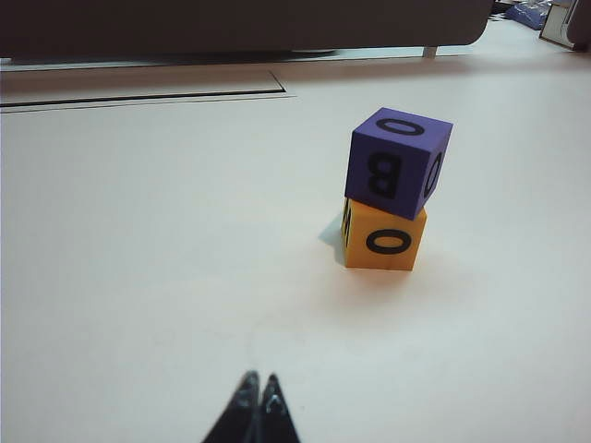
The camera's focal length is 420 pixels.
lateral delta fingertips to the yellow block at (382, 237)
A rough figure will do. -> I'd say 6 cm to the right.
Would you say the purple block at (398, 161) is less than 7.9 cm from the gripper's fingertips? (yes/no) -> No.
What's the along-axis gap between the gripper tips and the yellow block at (382, 237)? A rough figure will do. -> Something like 19 cm.
